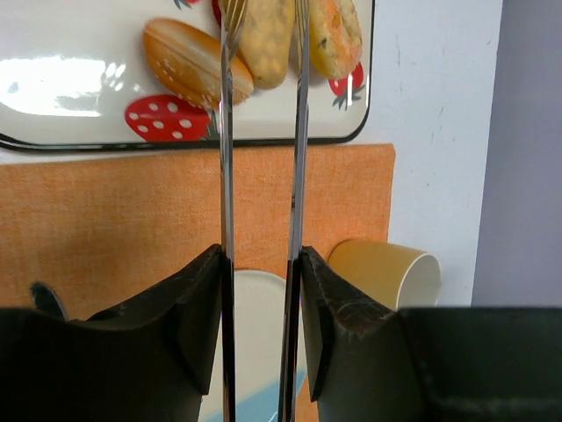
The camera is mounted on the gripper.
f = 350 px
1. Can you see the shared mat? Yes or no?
yes
